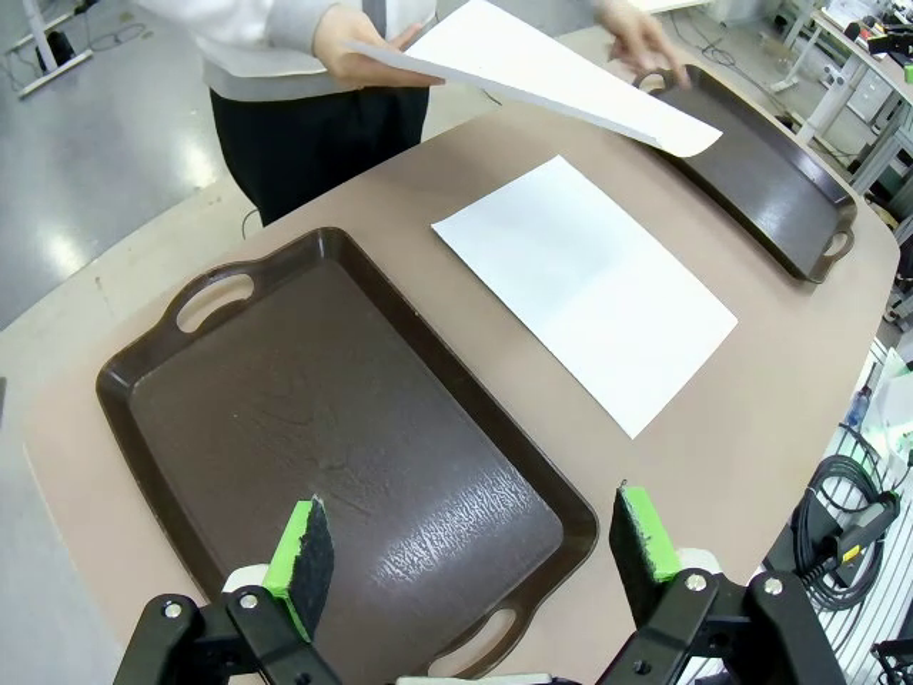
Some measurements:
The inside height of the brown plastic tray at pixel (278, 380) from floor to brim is 0.021m.
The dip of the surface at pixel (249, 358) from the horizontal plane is 0 degrees.
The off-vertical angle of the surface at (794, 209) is 89 degrees.
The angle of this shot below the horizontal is 63 degrees.
